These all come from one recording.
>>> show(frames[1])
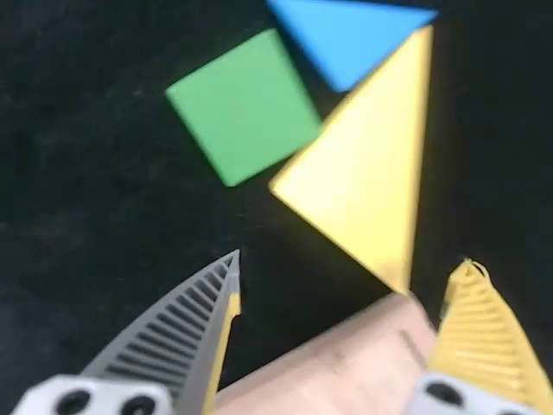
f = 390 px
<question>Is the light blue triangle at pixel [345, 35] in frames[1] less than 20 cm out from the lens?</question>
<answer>yes</answer>
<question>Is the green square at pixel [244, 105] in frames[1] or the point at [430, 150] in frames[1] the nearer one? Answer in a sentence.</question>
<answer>The closer one is the green square at pixel [244, 105] in frames[1].</answer>
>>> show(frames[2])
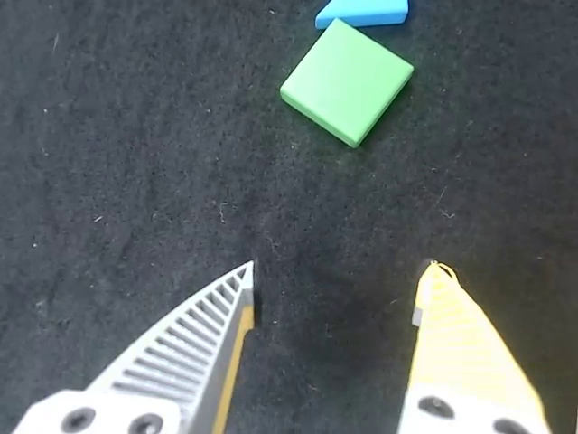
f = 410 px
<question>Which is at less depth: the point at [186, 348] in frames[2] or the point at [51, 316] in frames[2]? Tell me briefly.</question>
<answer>The point at [186, 348] in frames[2], I think.</answer>
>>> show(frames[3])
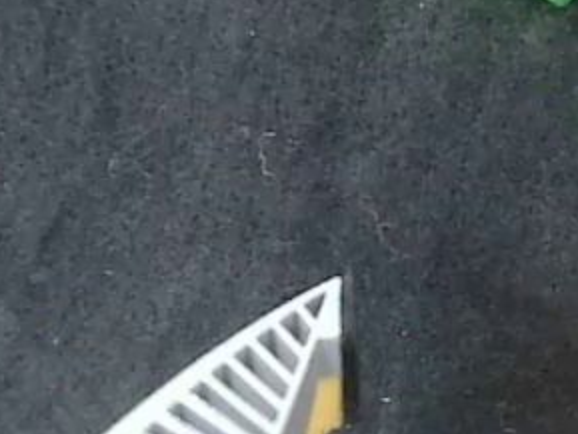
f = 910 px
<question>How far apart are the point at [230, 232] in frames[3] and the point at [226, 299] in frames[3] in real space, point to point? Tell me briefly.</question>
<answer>Looks like 1.1 cm.</answer>
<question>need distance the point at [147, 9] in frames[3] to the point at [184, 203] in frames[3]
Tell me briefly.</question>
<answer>About 3.5 cm.</answer>
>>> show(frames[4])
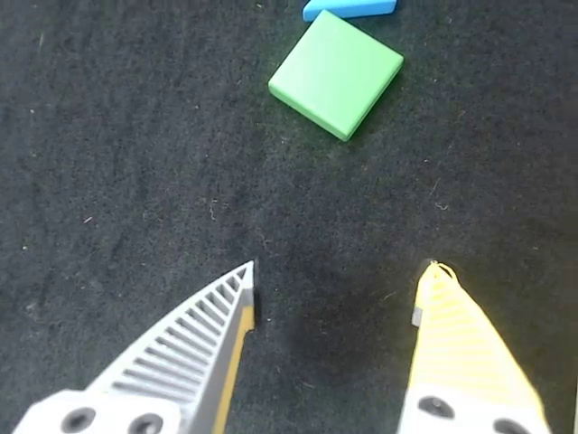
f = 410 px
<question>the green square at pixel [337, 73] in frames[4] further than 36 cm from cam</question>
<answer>no</answer>
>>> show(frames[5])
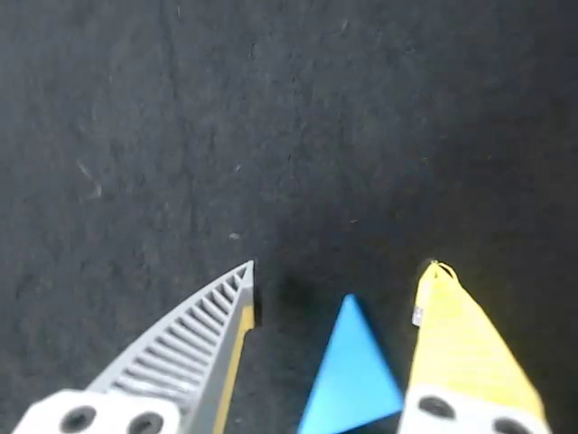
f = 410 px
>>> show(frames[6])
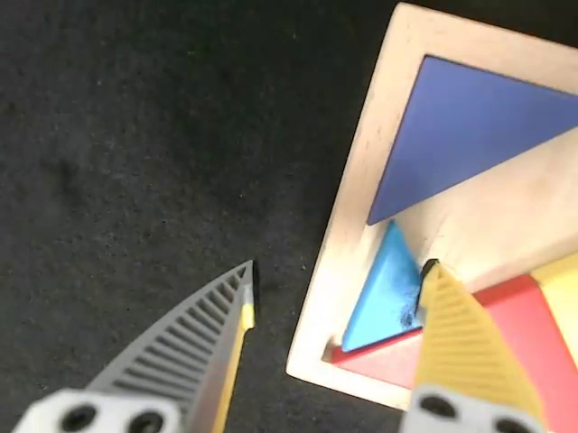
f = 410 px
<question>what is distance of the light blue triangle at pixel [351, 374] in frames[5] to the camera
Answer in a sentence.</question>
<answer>I'd say 11.9 cm.</answer>
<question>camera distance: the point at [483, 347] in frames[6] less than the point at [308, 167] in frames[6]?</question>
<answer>yes</answer>
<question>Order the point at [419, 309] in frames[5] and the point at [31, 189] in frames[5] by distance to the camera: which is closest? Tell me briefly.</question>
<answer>Should be the point at [419, 309] in frames[5].</answer>
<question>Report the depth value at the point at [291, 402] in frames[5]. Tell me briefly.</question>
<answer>Estimated at 12.7 cm.</answer>
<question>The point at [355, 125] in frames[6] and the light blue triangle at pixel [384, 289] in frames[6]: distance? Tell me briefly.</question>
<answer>About 5.2 cm.</answer>
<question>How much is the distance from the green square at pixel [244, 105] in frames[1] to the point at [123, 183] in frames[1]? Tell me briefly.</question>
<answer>roughly 4.9 cm</answer>
